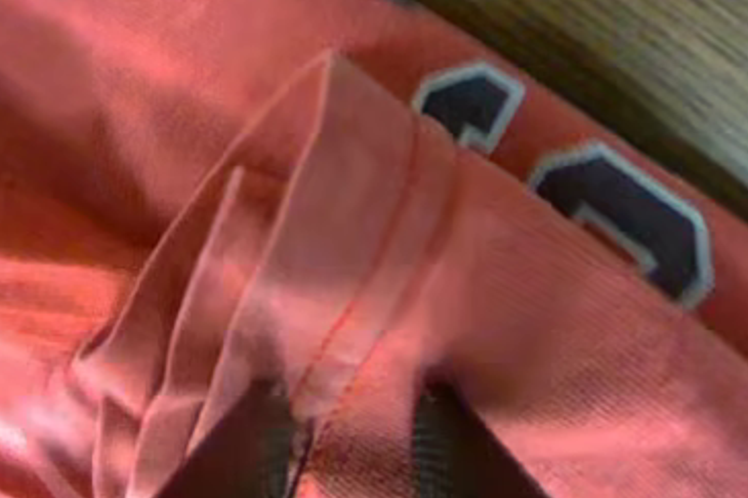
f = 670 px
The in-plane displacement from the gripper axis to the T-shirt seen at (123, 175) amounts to 3.4 centimeters left and 2.8 centimeters up.
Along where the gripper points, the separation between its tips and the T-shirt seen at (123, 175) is 2.0 centimeters.
